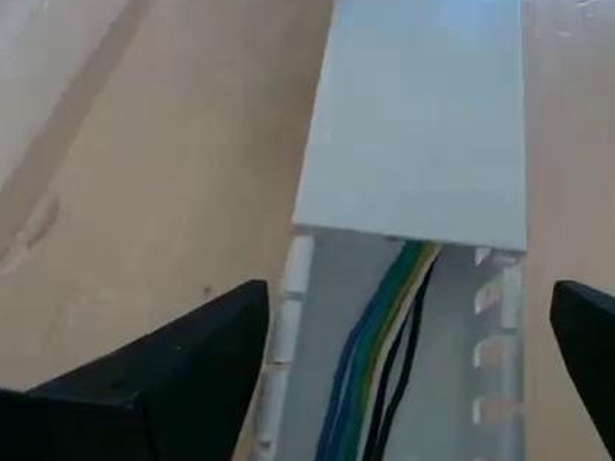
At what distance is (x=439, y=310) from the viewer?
0.464 ft

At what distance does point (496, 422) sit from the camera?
12.8 cm

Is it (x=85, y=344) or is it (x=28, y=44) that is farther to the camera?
(x=28, y=44)

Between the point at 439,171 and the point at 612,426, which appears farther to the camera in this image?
the point at 439,171

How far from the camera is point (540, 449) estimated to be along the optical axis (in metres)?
0.125

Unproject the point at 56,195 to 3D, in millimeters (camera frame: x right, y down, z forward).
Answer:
(-82, -11, 164)

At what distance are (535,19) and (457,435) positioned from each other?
0.531ft

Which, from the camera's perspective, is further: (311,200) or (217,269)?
(217,269)

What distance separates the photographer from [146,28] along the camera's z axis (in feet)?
0.625

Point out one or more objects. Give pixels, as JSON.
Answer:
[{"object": "cables", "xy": [376, 345]}]

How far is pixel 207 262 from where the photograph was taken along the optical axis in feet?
0.499

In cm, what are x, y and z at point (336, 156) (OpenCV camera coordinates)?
(0.7, -1.7, 10.6)

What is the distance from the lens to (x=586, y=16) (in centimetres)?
18.3

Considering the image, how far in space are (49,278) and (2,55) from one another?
0.311 feet

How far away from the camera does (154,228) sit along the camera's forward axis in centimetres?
15.8

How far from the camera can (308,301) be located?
145mm

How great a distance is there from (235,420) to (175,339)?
0.075ft

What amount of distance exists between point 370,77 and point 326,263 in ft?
0.196
